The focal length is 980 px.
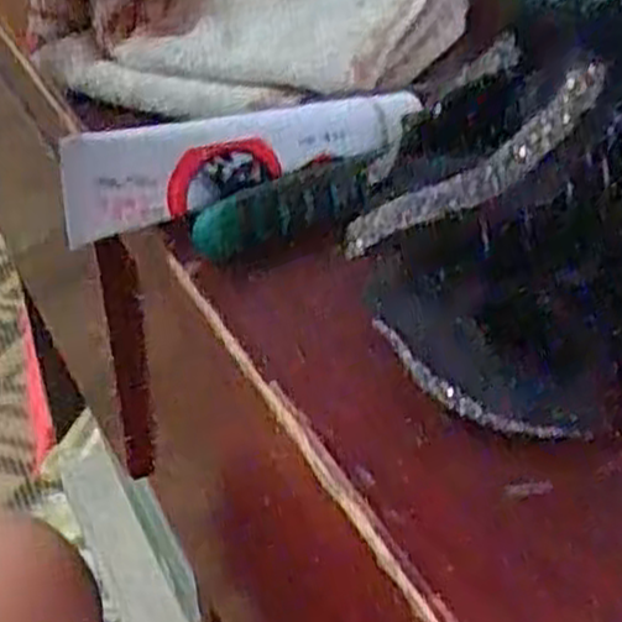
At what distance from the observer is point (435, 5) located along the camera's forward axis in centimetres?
42.3

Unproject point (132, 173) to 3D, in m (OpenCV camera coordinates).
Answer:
(-0.055, -0.042, 0.300)

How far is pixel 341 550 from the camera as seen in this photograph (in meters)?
0.507

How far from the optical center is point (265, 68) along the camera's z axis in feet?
1.241

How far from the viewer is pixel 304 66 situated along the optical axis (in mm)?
376

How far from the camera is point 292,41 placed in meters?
0.380

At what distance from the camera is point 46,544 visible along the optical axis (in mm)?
437

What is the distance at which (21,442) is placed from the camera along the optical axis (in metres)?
1.310

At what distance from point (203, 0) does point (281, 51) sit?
5.7 cm

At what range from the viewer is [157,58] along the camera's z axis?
37.4 centimetres

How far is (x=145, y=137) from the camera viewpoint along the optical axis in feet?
0.977

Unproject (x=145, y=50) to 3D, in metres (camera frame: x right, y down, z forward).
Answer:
(-0.063, -0.098, 0.376)

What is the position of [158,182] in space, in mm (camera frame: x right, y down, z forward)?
(-47, -39, 302)
